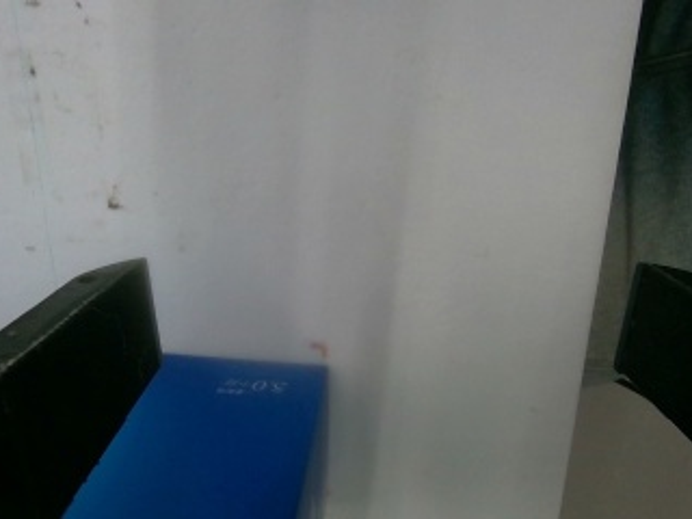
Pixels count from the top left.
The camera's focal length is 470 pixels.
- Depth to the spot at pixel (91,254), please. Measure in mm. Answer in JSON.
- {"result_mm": 255}
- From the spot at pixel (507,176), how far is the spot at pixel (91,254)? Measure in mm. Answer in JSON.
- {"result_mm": 225}
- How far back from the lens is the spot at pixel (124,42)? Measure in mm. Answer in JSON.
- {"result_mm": 227}
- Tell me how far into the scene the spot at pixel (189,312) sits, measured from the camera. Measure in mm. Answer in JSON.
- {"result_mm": 260}
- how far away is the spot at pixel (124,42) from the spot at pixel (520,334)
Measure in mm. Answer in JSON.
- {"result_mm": 252}
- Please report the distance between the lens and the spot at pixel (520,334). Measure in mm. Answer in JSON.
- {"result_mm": 252}
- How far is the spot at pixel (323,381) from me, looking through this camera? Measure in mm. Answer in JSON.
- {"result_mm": 248}
